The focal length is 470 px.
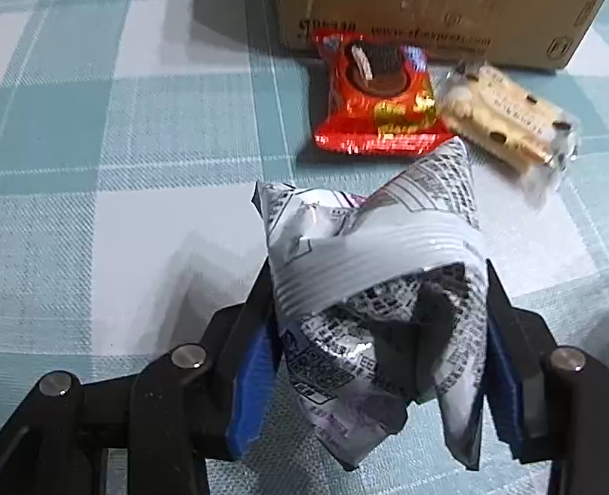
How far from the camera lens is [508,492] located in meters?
0.150

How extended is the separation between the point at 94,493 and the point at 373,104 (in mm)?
186

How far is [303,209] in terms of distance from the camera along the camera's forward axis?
0.353 feet

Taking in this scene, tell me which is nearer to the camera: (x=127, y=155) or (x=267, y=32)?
(x=127, y=155)

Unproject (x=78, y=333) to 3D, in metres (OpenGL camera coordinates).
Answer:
(-0.088, -0.037, -0.165)

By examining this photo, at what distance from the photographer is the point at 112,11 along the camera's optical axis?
25.4 centimetres

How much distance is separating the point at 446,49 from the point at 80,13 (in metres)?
0.238

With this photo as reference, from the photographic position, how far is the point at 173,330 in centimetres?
17.1

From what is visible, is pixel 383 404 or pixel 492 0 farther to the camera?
pixel 492 0

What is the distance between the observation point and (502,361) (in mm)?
84

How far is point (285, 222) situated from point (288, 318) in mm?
22

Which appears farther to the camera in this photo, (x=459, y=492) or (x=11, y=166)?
(x=11, y=166)

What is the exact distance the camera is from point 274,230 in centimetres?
10.5

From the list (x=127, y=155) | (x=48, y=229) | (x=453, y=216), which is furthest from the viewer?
(x=127, y=155)

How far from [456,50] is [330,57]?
3.26 inches

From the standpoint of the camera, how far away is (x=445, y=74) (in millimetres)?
256

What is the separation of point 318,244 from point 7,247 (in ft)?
0.512

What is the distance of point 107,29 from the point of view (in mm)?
246

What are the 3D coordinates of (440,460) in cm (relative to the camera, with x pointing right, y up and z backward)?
(4.6, -8.2, -15.6)

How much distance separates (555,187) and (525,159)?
0.026 m

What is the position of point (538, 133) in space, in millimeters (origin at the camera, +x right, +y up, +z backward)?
(123, 57, -217)

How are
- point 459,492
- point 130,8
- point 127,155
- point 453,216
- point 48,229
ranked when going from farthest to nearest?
1. point 130,8
2. point 127,155
3. point 48,229
4. point 459,492
5. point 453,216

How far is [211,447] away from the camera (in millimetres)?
74
